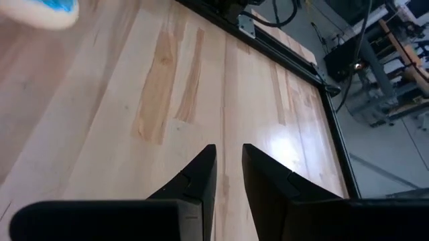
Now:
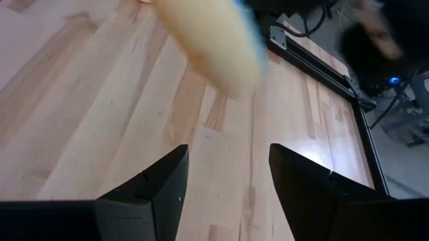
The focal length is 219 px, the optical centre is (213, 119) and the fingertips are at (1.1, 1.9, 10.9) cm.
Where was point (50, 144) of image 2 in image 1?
[3, 147]
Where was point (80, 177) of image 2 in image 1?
[42, 179]
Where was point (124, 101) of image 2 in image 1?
[87, 97]
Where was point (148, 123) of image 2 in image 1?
[115, 118]
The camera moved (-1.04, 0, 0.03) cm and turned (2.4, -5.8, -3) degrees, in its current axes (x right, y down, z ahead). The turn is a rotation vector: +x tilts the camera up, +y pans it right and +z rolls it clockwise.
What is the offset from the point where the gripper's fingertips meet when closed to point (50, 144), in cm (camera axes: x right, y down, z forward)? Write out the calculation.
Match in image 1: (3, 147)
Lens distortion: small
Without the rotation = (3, 147) rotated by (-2.4, 5.8, 3) degrees = (40, 144)
Disparity in x = 40 − 50 = -10 px
Pixels from centre = 40 − 213 = -173 px
Depth = (focal length × move right − pixels from centre × move ahead) / disparity = (219 × (-1.04) − (-173) × 0.03) / (-10) = (-227.76 − (-5.19)) / (-10) = -222.57 / (-10) = 22.3 cm
Right of the camera ≈ -16.8 cm
Down from the camera ≈ 2.7 cm
From the fingertips = (right, down, depth) − fingertips = (-16.8, 2.7, 22.3) − (1.1, 1.9, 10.9) = (-17.9, 0.8, 11.4) cm
Is that point where the fingertips would close? no
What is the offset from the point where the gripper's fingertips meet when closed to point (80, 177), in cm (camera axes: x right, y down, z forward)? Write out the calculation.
Match in image 1: (42, 179)
Lens distortion: small
Without the rotation = (42, 179) rotated by (-2.4, 5.8, 3) degrees = (71, 176)
Disparity in x = 71 − 80 = -9 px, too small to triangulate
Estimated depth ≈ 21.9 cm
Right of the camera = (x − centre x) × depth / focal length = (80 − 213) × 21.9 / 219 = -13.3 cm
Down from the camera = (y − centre y) × depth / focal length = (177 − 119) × 21.9 / 219 = 5.8 cm
From the fingertips = (right, down, depth) − fingertips = (-13.3, 5.8, 21.9) − (1.1, 1.9, 10.9) = (-14.4, 3.9, 11.0) cm
Is that point where the fingertips would close? no
